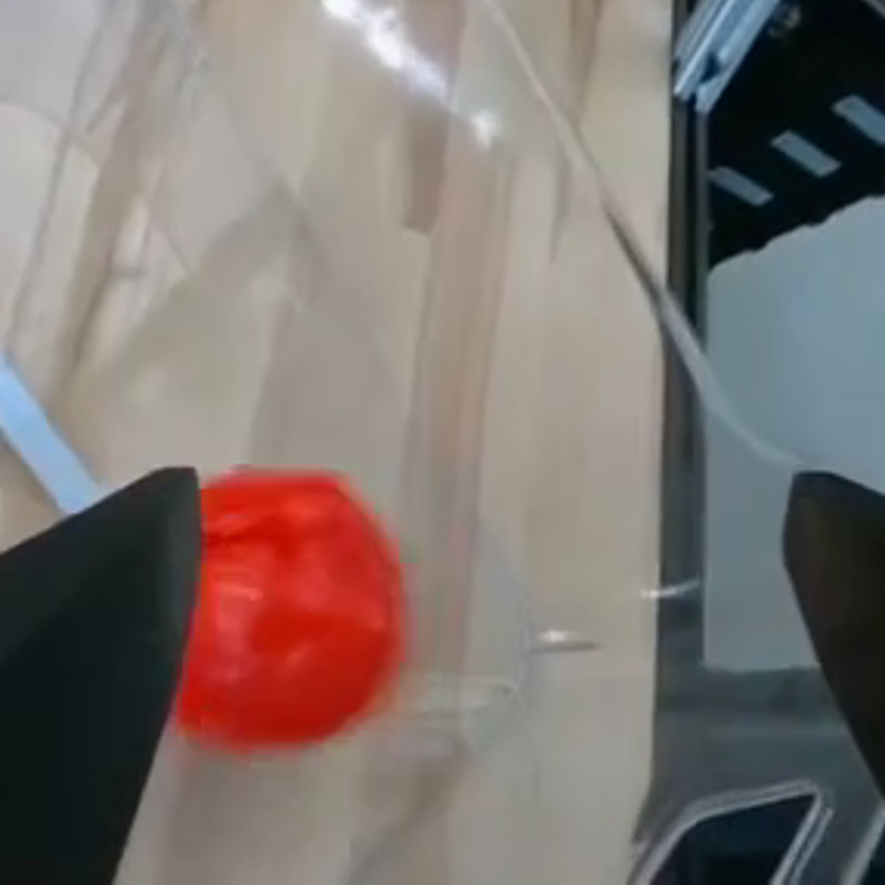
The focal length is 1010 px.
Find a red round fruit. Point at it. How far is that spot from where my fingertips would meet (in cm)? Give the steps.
Where the fingertips would meet: at (500, 514), depth ≈ 11.0 cm
Red round fruit: at (286, 608), depth ≈ 18.2 cm
Ahead = object depth - fingertip depth = 18.2 - 11.0 = 7.2 cm
Right of the fingertips ≈ -3.2 cm
Down from the fingertips ≈ 3.0 cm
Distance = √(ahead² + right² + down²) = √(7.2² + (-3.2)² + 3.0²) = 8.4 cm
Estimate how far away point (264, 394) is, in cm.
25.2
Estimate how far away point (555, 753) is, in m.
0.269
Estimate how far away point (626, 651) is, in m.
0.294
